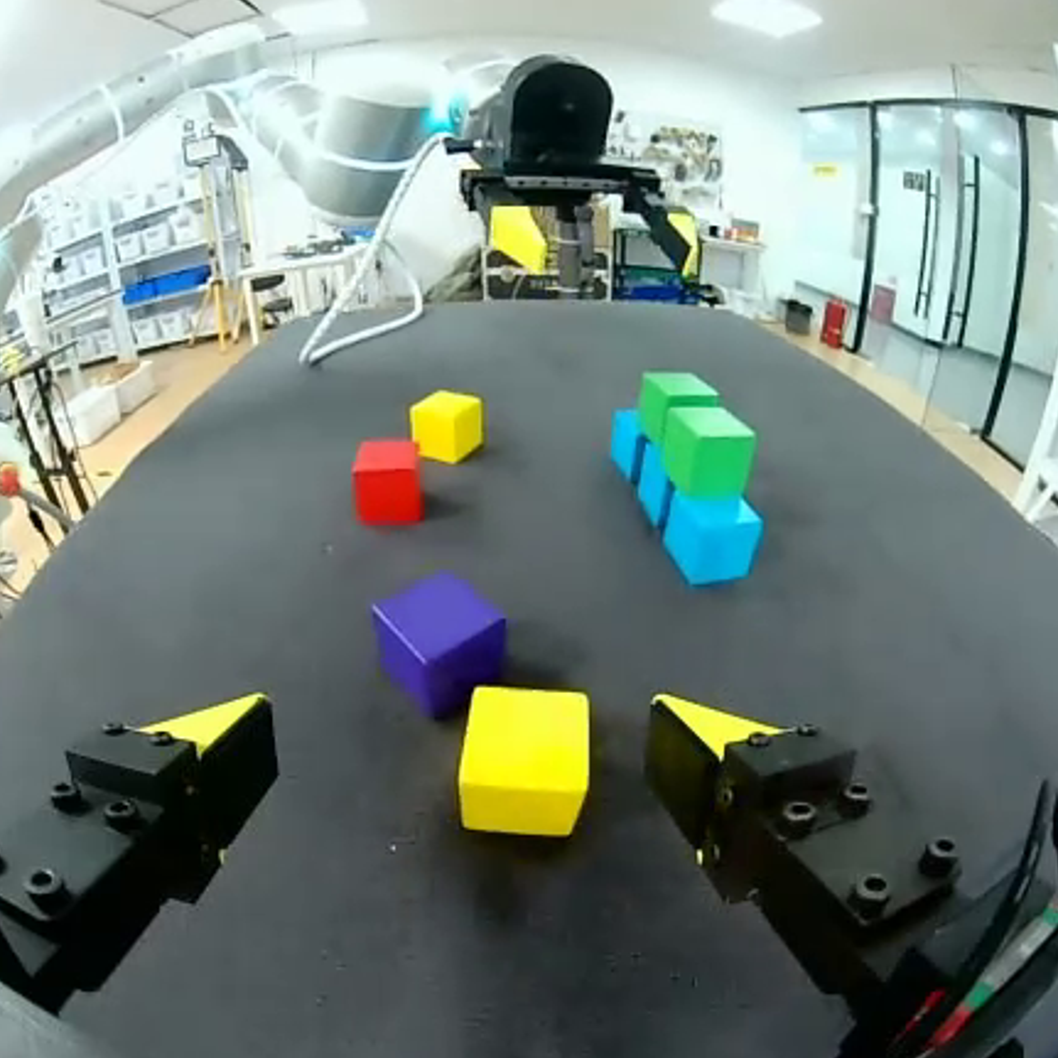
- To centre the green cube seen at (705, 443) in a zoomed-in view, which direction should the view window pan, left or right? Format: JSON
- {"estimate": "right"}
- A helper must lay a rope straight from the camera to one object. Which requires the longest rope, the red cube seen at (384, 467) or the yellow cube seen at (526, 737)? Format: JSON
- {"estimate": "the red cube"}
- If a background remover erased everything farther away than the nearer of the green cube seen at (705, 443) and the yellow cube seen at (526, 737), would the green cube seen at (705, 443) be erased? Format: JSON
- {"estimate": "yes"}
- If a laser pointer held at the yellow cube seen at (526, 737) put its dot on the green cube seen at (705, 443), in which direction across the image was it shining, right or left? Format: JSON
- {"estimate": "right"}
- Switching sharp focus from the red cube seen at (384, 467) to the purple cube seen at (440, 632), should the focus distance move farther or nearer? Format: JSON
- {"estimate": "nearer"}
